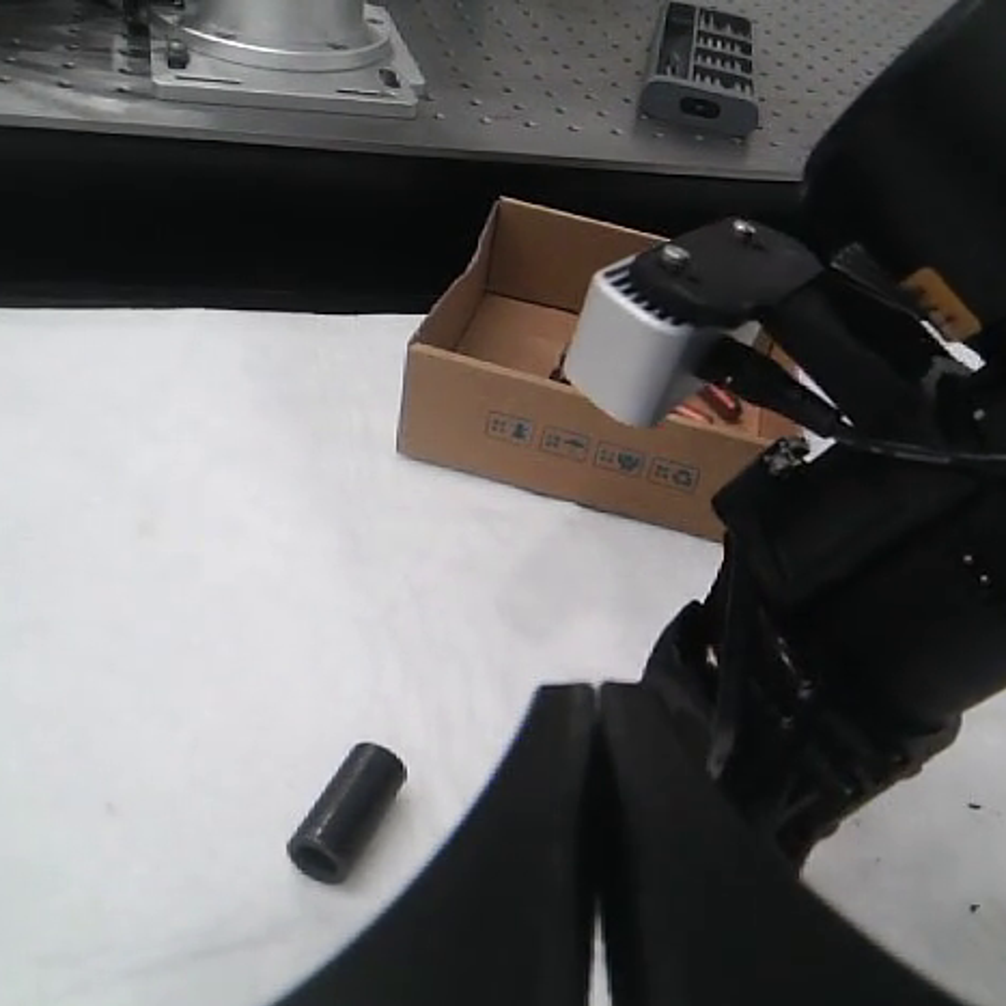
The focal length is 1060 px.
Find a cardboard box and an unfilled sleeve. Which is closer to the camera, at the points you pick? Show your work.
Cardboard box: pixel (541, 440), depth ≈ 39.7 cm
Unfilled sleeve: pixel (343, 808), depth ≈ 27.3 cm
Compare the depths: 27.3 < 39.7
Answer: unfilled sleeve
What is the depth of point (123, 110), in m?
0.472
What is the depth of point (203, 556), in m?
0.353
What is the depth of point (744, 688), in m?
0.208
